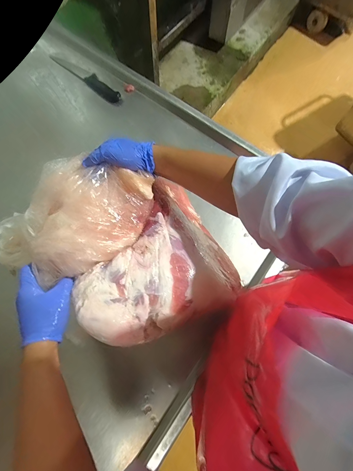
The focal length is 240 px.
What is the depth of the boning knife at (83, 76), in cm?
77.1
